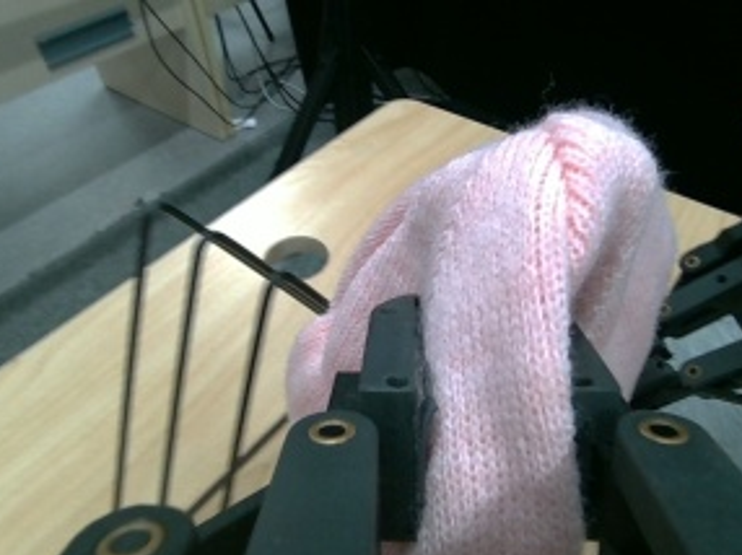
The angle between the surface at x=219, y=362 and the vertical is 90°.
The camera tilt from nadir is 45°.
